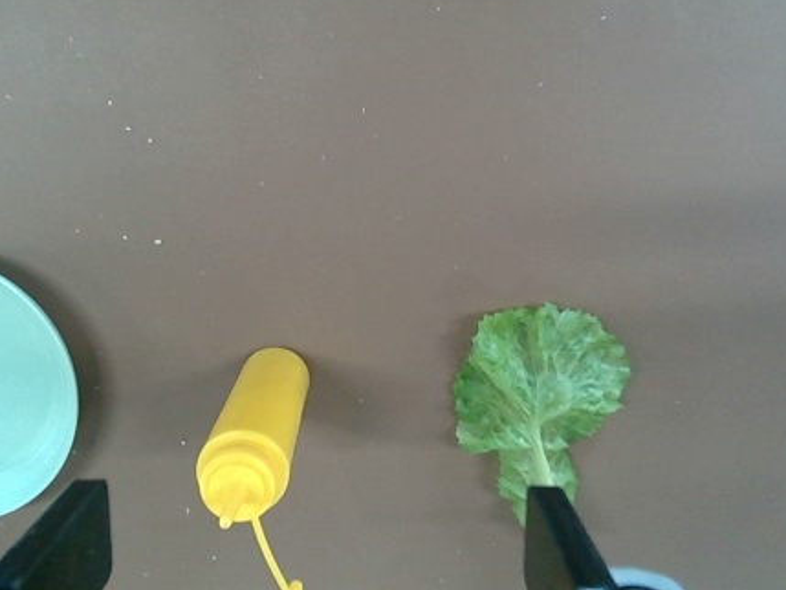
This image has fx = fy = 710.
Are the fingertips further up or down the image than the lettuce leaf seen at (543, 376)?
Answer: down
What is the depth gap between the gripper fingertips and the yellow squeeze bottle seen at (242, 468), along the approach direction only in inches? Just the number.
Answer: 6.9
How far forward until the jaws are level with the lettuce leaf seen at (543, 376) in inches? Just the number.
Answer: 11.6
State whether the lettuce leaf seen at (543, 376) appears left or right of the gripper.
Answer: right
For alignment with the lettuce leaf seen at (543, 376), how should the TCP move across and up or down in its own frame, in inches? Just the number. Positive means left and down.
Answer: [-5.0, 2.5]
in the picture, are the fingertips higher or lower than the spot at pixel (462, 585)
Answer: higher
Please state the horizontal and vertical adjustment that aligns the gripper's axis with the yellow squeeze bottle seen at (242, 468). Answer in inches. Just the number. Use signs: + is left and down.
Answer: [2.0, 2.8]
